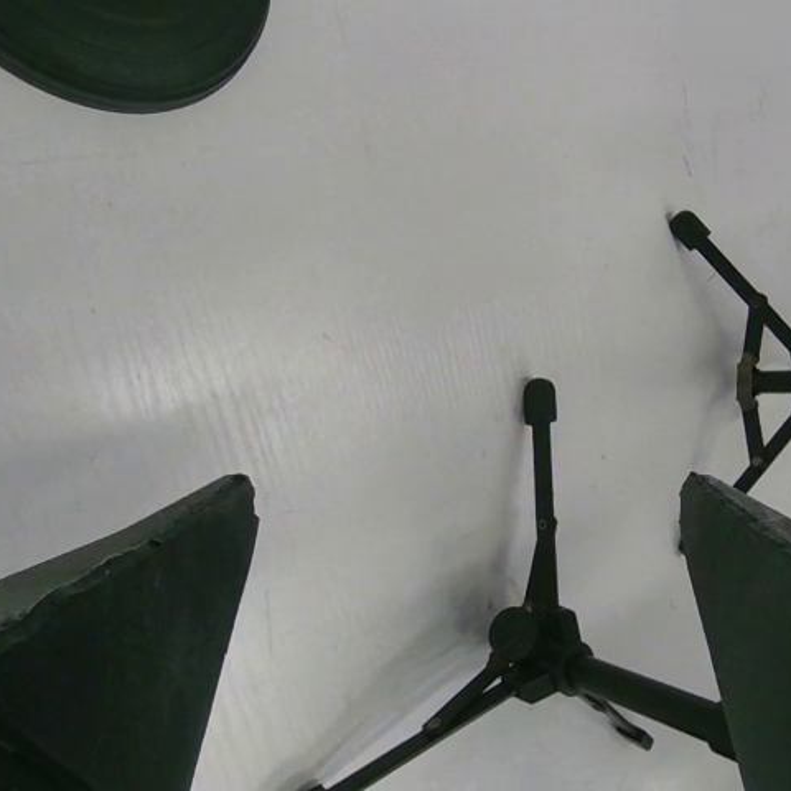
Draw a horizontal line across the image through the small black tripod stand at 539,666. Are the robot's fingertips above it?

yes

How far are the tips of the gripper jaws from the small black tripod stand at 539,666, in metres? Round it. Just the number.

0.18

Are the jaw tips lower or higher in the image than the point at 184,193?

lower

